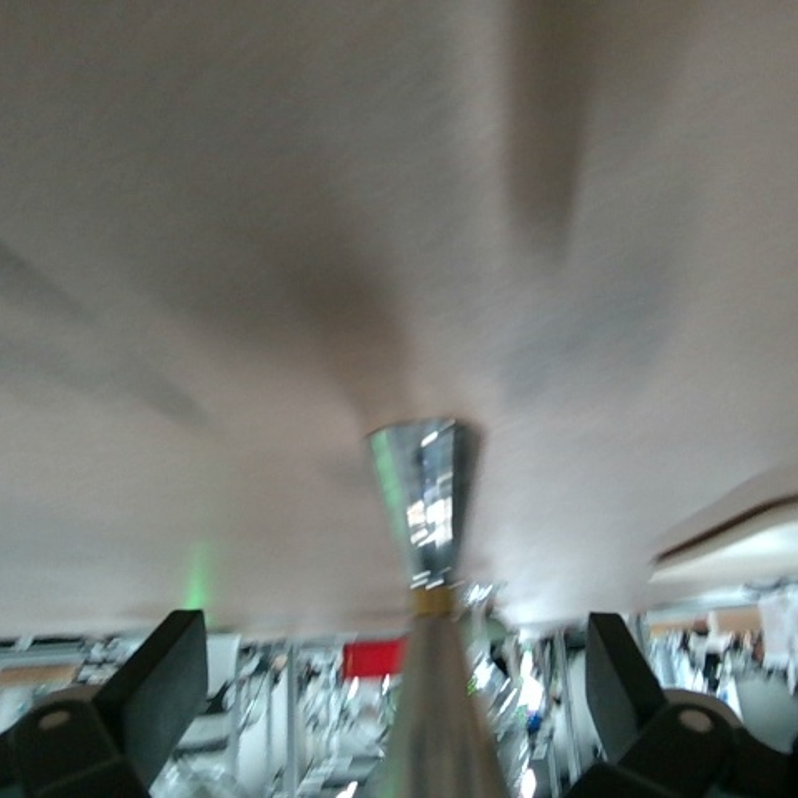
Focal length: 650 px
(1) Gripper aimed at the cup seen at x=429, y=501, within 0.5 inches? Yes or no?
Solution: No
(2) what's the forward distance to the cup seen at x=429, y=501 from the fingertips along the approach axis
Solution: About 0.042 meters along the axis.
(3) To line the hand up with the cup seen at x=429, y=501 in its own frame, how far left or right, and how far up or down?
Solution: Go 0.008 meters right and 0.029 meters up.
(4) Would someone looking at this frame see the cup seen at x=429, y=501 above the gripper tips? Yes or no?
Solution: Yes.
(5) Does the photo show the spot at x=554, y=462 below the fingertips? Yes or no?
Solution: No.
